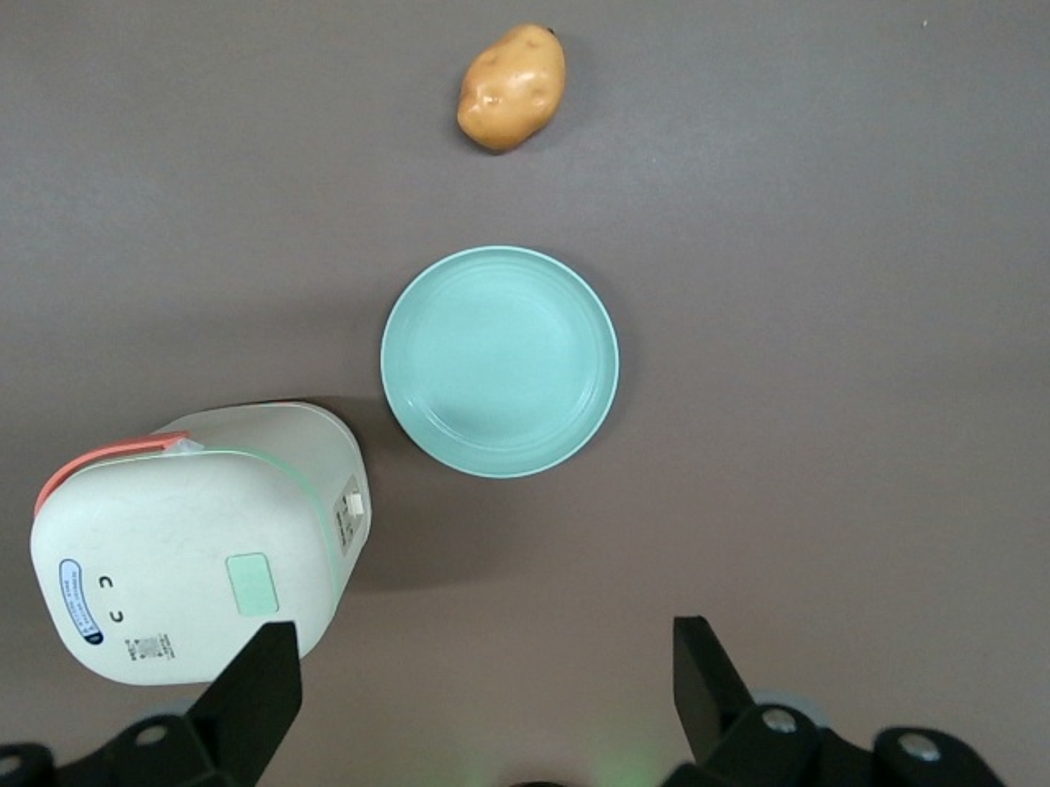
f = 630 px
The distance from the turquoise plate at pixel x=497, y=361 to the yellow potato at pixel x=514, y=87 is 0.217 m.
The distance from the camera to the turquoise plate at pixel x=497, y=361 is 0.551 m.
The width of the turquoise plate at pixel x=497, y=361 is 0.200 m.
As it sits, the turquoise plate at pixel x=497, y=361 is 0.017 m tall.
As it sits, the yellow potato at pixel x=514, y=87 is 0.048 m tall.
